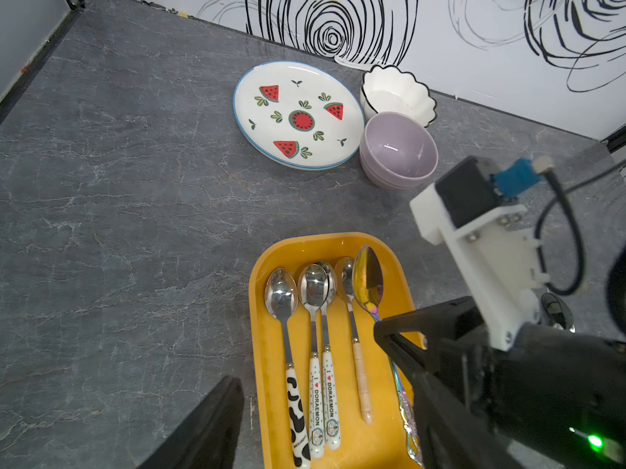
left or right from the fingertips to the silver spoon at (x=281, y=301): Left.
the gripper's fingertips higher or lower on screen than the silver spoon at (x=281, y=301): Lower.
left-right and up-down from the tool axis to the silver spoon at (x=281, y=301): Left 0.051 m, then down 0.104 m.
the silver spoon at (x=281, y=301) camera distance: 0.292 m.
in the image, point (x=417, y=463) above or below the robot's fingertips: Below.
